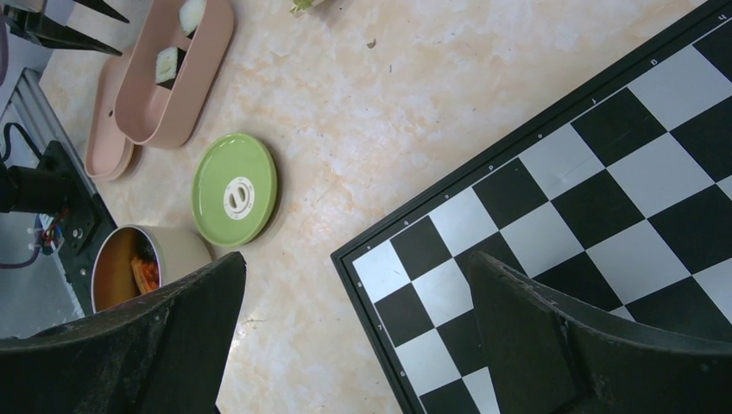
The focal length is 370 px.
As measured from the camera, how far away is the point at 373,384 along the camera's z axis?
0.975 feet

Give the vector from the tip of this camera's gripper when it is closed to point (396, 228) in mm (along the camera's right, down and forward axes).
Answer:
(26, -7, 130)

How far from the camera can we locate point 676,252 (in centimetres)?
20.0

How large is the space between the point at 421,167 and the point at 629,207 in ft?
0.460

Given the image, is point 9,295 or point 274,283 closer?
point 274,283

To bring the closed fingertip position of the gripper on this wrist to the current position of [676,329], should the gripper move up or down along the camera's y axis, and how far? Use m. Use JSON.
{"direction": "down", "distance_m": 0.043}

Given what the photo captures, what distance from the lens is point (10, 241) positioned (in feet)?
2.013

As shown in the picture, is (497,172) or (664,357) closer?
(664,357)

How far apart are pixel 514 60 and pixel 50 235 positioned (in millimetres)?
657

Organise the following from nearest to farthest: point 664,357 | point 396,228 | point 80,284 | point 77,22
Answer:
1. point 664,357
2. point 396,228
3. point 80,284
4. point 77,22

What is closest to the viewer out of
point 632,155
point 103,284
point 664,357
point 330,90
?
point 664,357

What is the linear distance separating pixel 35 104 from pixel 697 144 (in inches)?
34.56

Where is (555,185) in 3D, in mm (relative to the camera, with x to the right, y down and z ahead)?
(118, -15, 231)

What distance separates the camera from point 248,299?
1.207ft

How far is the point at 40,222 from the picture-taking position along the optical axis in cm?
57.7

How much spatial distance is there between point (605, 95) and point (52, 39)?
0.521 m

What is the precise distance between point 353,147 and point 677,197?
226 mm

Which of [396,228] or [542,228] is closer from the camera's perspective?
[542,228]

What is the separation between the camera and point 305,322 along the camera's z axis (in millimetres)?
334

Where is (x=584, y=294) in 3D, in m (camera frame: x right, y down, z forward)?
(0.128, 0.050, 0.218)

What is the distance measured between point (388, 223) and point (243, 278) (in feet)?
0.494

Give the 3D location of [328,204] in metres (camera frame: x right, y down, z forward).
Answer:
(-0.034, -0.004, 0.334)

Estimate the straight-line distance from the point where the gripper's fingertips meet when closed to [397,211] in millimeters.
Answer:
135

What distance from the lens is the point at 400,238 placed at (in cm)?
27.7

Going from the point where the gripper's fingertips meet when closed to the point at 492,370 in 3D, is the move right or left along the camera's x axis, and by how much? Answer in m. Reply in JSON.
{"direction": "right", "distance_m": 0.046}

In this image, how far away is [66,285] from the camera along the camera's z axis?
0.521m

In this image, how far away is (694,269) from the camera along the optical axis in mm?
195
